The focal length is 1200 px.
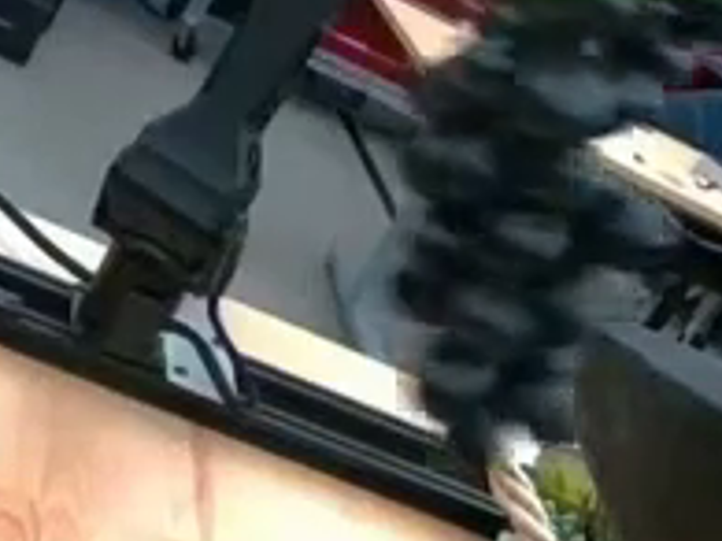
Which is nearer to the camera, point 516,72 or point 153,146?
point 516,72

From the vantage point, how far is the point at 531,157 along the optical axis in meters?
0.270

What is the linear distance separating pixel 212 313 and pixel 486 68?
0.515 meters

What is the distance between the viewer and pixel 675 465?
9.8 cm

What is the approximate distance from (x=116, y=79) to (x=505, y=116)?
3630mm

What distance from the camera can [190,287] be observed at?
724 mm

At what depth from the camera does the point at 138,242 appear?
70.8 centimetres

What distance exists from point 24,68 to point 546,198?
335.3cm

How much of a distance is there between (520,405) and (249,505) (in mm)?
440

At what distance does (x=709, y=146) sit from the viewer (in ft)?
11.348

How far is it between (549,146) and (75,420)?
18.51 inches

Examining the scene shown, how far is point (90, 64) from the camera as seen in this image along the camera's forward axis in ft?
12.248

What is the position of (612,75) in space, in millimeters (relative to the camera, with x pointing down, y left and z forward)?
(-41, -51, 264)

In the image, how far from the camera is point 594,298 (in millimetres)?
282

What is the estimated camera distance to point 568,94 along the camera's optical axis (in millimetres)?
260

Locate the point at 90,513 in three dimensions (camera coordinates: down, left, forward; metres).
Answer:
(0.126, 0.140, 0.617)

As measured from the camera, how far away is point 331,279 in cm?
325.4

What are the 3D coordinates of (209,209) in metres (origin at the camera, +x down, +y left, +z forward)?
(-0.035, 0.088, 0.685)

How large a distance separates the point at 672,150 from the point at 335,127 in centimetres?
159.4
